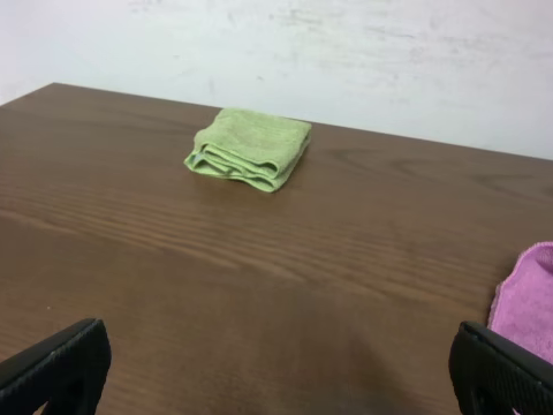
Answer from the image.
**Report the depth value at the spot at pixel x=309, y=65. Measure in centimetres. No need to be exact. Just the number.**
61

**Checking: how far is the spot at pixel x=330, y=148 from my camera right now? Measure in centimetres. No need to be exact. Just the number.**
55

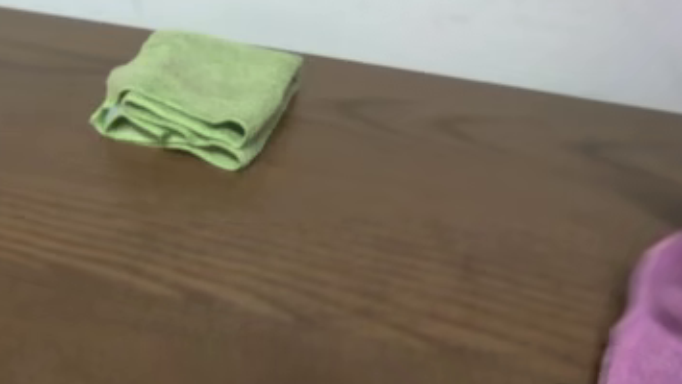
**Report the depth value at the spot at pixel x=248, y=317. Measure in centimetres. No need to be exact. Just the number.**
32

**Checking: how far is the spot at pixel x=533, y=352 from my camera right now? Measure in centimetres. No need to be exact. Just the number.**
34

